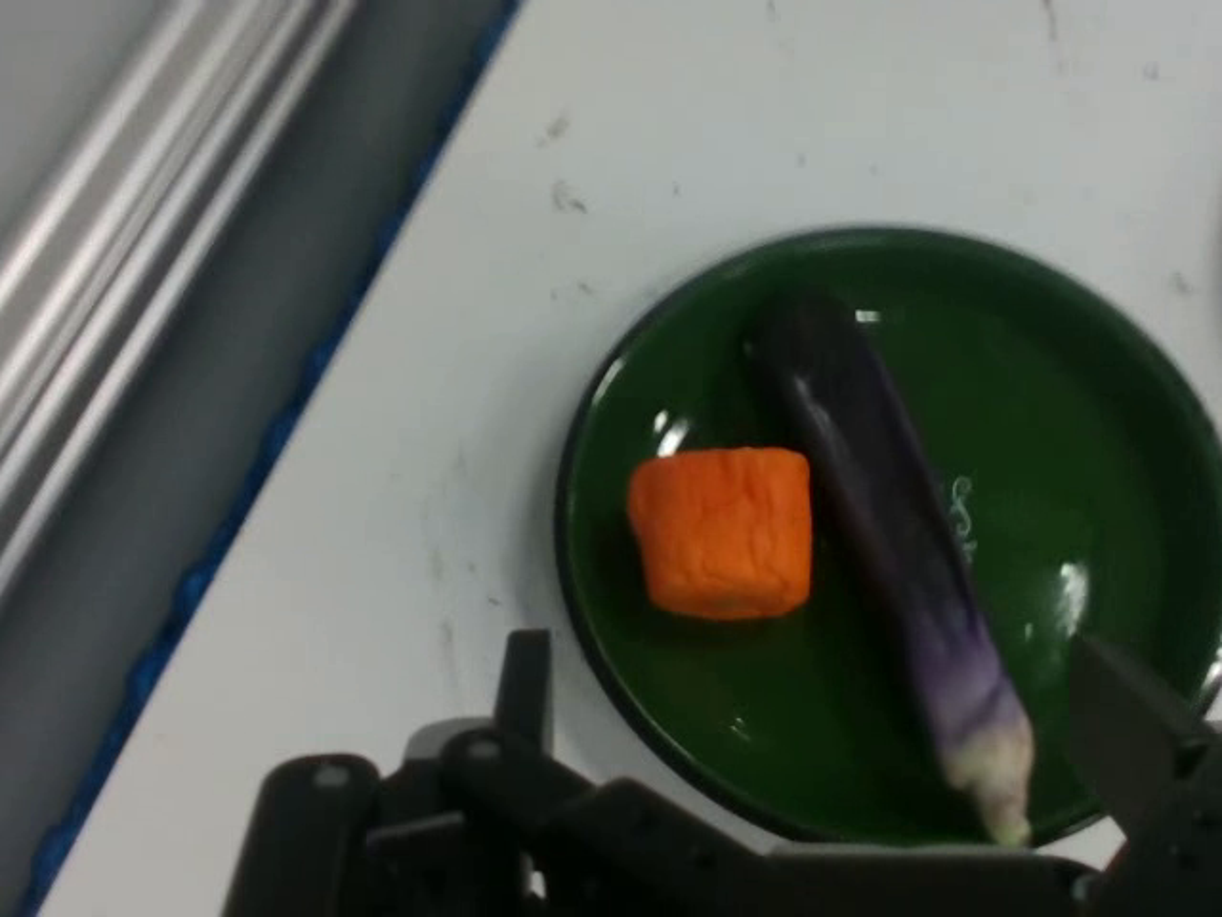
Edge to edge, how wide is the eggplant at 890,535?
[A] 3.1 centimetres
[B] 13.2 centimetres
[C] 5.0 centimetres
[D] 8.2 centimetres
[A]
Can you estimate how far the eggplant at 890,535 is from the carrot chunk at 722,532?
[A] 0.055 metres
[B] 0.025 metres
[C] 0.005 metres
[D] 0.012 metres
[A]
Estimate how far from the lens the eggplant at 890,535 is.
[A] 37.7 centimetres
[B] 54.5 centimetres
[A]
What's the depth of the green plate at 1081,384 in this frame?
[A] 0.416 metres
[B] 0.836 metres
[A]
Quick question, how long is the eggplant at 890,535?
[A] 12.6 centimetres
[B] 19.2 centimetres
[B]
